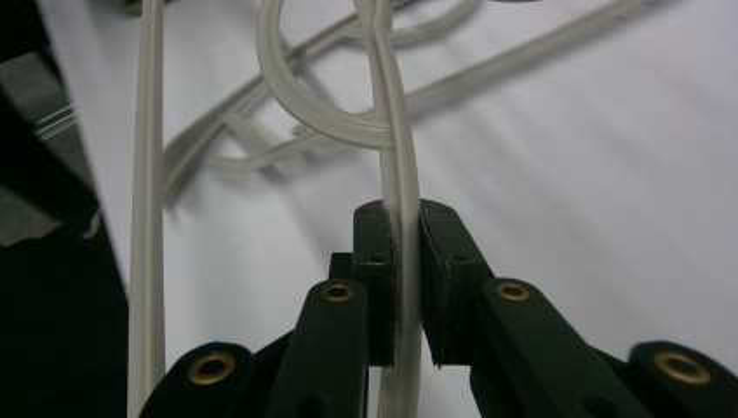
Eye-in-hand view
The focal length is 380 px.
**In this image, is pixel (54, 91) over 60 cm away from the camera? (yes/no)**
Yes.

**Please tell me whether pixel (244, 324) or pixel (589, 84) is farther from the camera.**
Pixel (589, 84).

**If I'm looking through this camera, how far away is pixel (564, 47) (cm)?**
24.7 cm.

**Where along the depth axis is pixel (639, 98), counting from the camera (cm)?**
22.3 cm.

